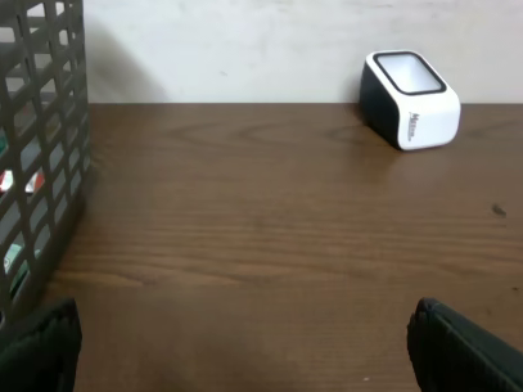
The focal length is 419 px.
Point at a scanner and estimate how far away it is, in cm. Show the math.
Position in the image: (413, 99)
Endpoints: (359, 101), (459, 101)
Span in the image = 459 - 359 = 100 px
True span ≈ 12.5 cm
Depth = focal length × true span / span in the image = 419 × 12.5 / 100 = 52.4 cm
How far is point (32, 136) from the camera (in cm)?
25.7
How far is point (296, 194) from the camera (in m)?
0.425
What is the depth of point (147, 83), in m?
0.599
